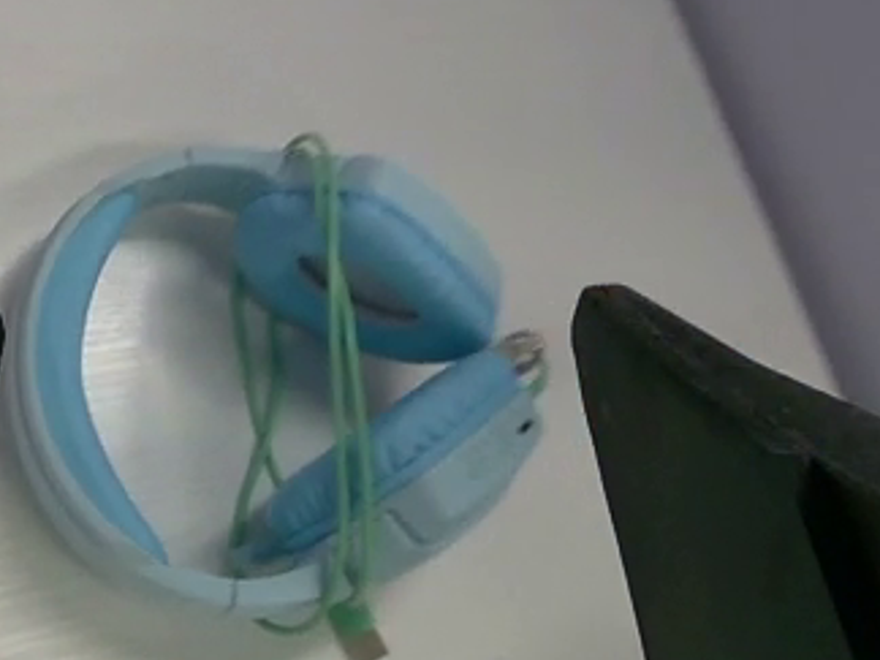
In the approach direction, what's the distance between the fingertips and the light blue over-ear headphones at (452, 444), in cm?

9 cm in the pointing direction.

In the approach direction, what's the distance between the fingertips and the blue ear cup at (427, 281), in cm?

16 cm in the pointing direction.

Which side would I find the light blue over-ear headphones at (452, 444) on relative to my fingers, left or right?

Should be right.

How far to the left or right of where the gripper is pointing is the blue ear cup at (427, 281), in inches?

Estimate: 2 in to the right.

